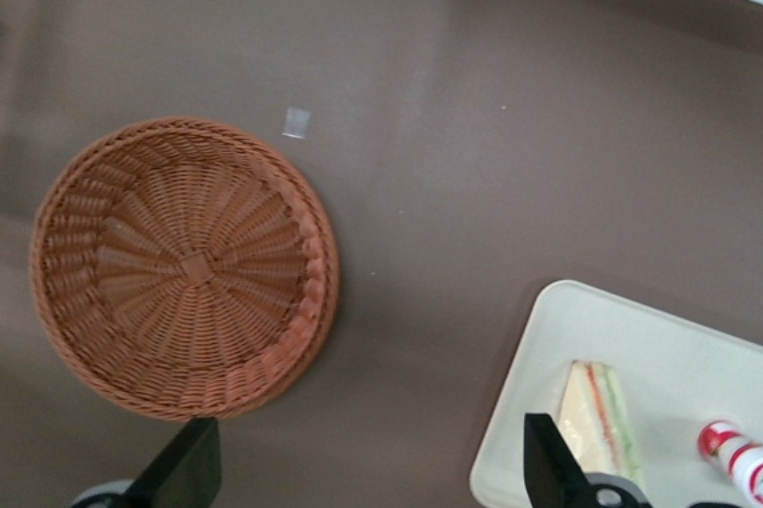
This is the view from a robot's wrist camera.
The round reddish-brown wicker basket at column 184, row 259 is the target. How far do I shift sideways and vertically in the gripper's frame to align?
0.217 m left; 0.037 m down
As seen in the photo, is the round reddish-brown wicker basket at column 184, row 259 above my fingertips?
yes
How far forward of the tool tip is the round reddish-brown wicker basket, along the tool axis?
0.374 m
